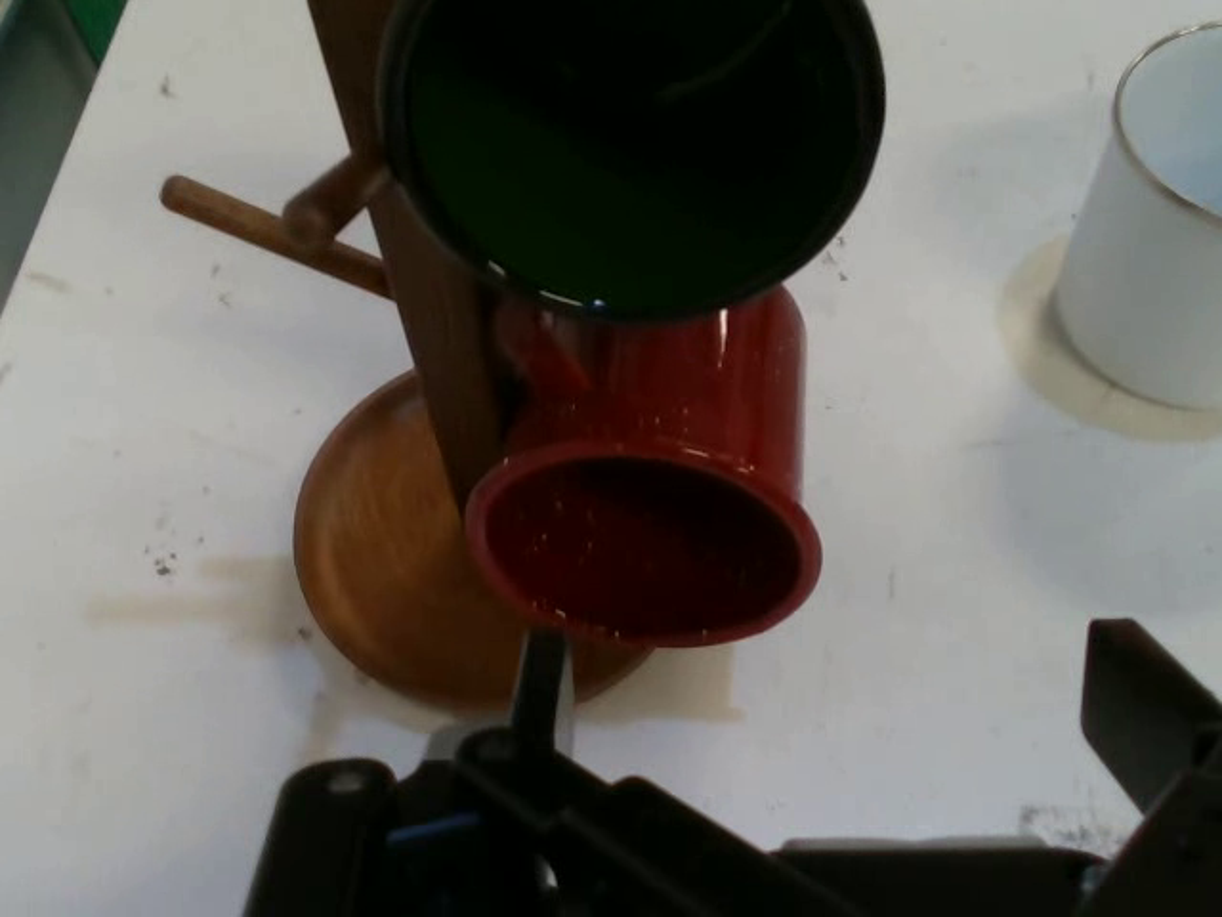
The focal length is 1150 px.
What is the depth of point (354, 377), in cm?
46.8
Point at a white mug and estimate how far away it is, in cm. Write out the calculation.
Position in the image: (1154, 249)
Endpoints: (1137, 60), (1137, 394)
Span in pixels = 394 - 60 = 334 px
Actual span ~ 12.1 cm
Depth = focal length * actual span / span in pixels = 1150 * 12.1 / 334 = 41.7 cm
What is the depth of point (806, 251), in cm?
22.5
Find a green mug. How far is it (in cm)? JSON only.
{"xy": [631, 142], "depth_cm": 26.4}
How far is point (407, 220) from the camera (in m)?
0.267
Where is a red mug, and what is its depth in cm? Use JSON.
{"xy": [659, 490], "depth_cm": 38.2}
